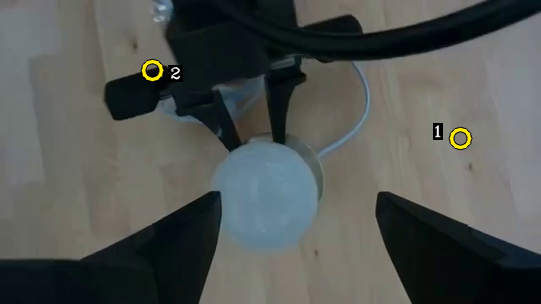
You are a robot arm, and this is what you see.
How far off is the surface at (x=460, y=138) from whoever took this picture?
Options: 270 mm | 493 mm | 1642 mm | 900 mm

270 mm

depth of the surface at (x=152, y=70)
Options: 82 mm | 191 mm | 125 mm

191 mm

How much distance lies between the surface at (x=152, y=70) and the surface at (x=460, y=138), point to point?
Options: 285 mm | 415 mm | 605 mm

285 mm

